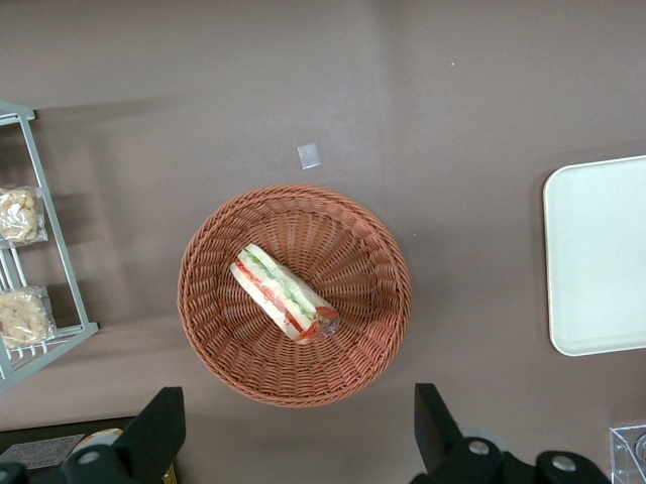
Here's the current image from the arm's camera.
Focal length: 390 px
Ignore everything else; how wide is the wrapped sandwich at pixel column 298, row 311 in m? About 0.055 m.
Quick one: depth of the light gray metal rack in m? 0.496 m from the camera.
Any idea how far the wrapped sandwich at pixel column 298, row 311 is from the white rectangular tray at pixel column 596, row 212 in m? The distance is about 0.416 m.
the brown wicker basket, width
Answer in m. 0.294 m, roughly.
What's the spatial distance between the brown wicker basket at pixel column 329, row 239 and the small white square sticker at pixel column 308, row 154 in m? Estimated: 0.116 m.
